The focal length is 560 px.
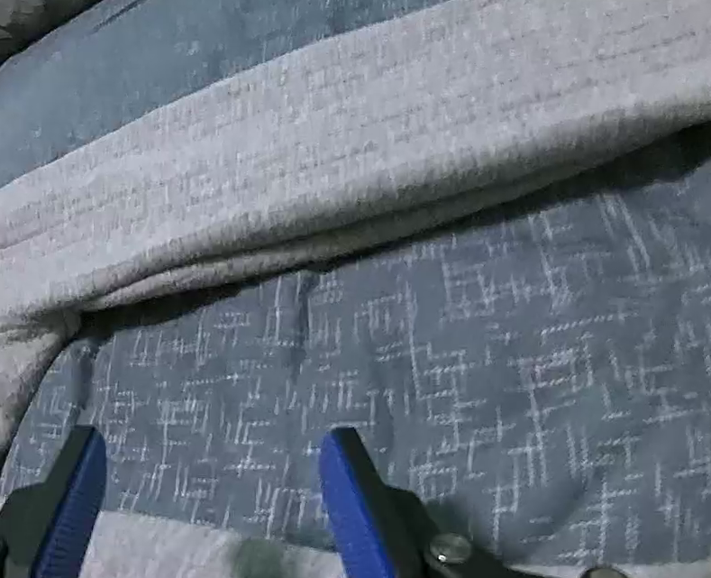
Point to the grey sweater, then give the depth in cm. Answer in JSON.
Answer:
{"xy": [304, 150], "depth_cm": 24.9}

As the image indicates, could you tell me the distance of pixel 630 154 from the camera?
200 mm

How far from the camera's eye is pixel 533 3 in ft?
0.87

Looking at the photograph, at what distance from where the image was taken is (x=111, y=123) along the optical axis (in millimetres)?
401

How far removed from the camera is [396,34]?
0.29 m

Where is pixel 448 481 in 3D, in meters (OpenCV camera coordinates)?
(0.029, 0.056, 0.155)

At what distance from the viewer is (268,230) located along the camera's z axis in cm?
21.4

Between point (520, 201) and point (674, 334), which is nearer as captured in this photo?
point (674, 334)

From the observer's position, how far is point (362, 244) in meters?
0.21

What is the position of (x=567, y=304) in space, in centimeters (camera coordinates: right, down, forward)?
(7.1, 0.5, 17.4)

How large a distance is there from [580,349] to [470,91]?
129 millimetres

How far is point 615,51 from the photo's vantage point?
0.726 ft

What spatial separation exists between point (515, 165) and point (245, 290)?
0.390 ft

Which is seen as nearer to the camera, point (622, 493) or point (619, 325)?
point (622, 493)

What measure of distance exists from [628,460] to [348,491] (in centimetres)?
9.0

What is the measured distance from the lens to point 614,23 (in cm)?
23.5

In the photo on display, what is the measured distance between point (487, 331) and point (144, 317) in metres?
0.15

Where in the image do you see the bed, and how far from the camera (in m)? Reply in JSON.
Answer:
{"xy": [619, 330], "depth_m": 0.162}

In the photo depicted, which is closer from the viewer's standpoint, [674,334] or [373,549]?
[373,549]
